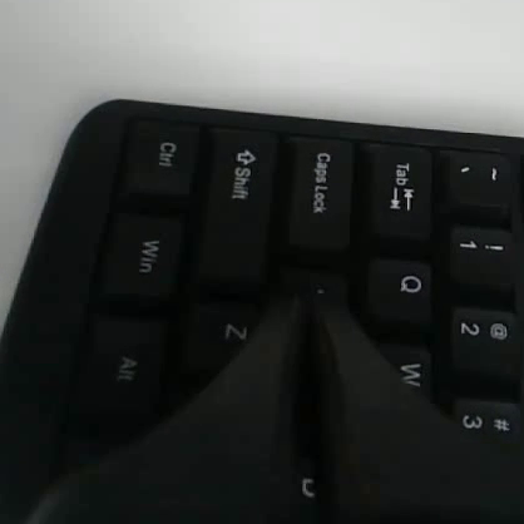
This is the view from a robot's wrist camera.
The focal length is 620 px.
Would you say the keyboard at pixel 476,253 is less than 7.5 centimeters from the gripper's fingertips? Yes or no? Yes.
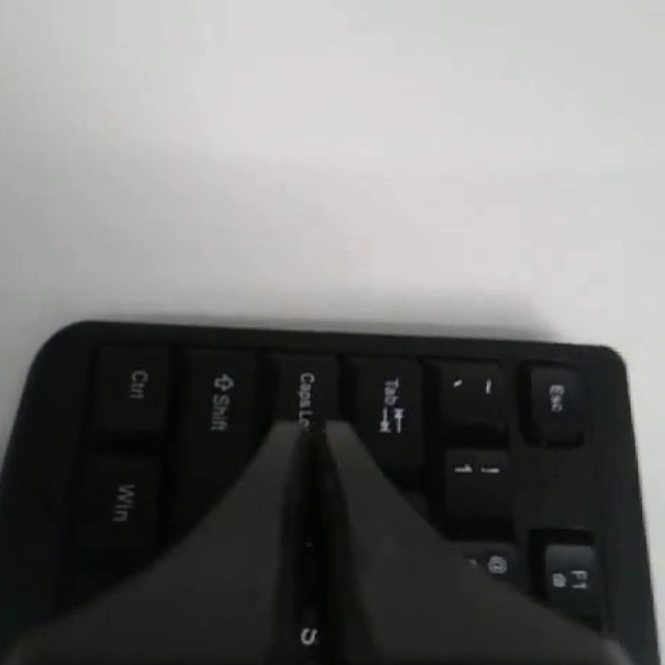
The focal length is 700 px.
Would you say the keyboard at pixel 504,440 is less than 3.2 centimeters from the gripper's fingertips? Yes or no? No.
